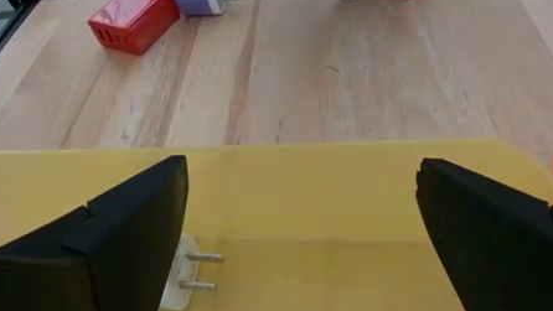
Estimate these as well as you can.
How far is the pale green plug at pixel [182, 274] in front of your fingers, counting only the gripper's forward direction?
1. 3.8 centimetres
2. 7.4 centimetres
1
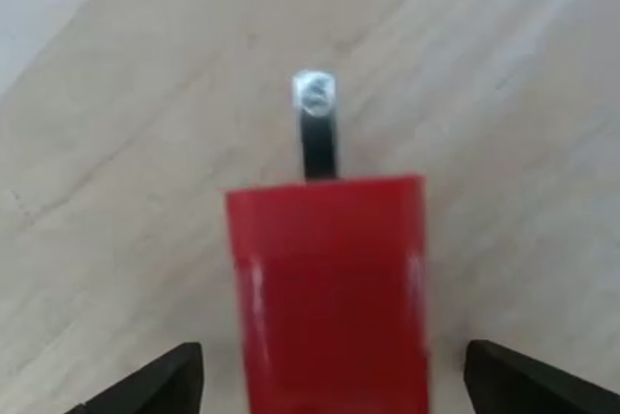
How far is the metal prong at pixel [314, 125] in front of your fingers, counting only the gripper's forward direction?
1.4 centimetres
